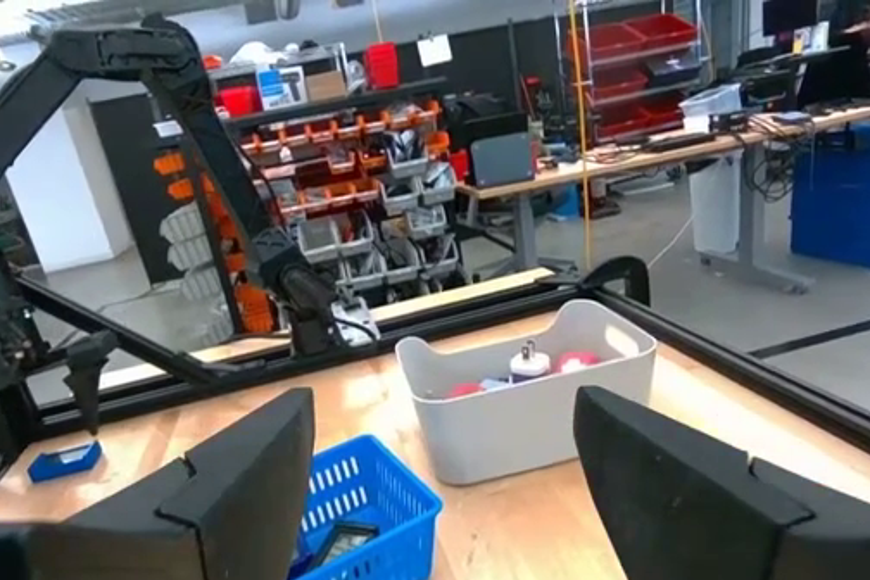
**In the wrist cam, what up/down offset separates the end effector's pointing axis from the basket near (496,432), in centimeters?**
down: 17.5

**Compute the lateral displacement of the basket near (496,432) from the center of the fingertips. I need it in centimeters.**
right: 7.0

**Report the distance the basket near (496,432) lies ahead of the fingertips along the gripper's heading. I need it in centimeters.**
26.4

